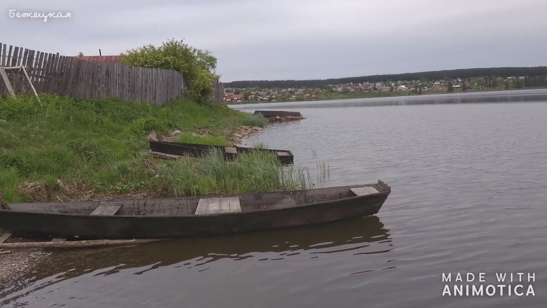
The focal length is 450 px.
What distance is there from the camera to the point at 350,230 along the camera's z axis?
9.17 m

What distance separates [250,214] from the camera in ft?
28.7

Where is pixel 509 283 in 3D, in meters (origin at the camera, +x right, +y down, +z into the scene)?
(3.48, 1.90, 6.67)

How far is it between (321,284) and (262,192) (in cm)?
379

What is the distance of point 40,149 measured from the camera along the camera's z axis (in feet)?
39.1

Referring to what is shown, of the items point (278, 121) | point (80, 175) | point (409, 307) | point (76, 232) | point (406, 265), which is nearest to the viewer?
point (409, 307)

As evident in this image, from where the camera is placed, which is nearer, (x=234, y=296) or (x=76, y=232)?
(x=234, y=296)

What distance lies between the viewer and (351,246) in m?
8.30

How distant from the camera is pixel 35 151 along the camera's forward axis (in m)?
11.7

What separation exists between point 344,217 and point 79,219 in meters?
5.22

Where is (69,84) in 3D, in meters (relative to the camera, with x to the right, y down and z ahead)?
(-7.46, -2.54, 16.55)

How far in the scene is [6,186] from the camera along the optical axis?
10.1 meters

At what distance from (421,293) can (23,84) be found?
1384cm

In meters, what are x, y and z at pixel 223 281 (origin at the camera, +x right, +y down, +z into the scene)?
(-0.79, 1.98, 7.07)

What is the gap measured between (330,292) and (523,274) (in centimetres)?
299

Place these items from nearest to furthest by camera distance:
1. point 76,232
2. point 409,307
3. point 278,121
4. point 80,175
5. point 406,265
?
1. point 409,307
2. point 406,265
3. point 76,232
4. point 80,175
5. point 278,121

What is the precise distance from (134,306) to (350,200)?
184 inches

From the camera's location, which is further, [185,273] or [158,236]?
[158,236]

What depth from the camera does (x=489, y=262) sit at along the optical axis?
736 cm

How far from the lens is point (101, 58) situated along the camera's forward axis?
1296 inches

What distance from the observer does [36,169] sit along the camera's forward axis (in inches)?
440

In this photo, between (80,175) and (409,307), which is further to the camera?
(80,175)

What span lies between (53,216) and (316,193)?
5408 mm
